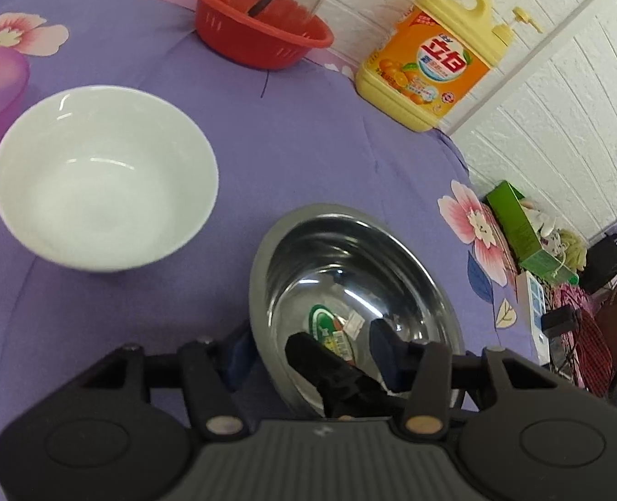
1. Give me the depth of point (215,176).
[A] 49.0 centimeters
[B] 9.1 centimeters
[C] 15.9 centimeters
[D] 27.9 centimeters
C
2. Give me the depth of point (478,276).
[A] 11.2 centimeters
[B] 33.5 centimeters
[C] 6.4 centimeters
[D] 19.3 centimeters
B
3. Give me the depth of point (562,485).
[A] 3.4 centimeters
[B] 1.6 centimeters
A
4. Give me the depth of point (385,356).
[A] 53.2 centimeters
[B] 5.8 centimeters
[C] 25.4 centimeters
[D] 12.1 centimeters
D
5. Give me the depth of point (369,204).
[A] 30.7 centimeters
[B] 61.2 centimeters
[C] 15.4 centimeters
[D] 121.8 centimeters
A
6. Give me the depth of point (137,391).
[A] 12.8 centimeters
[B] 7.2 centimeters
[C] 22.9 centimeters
B
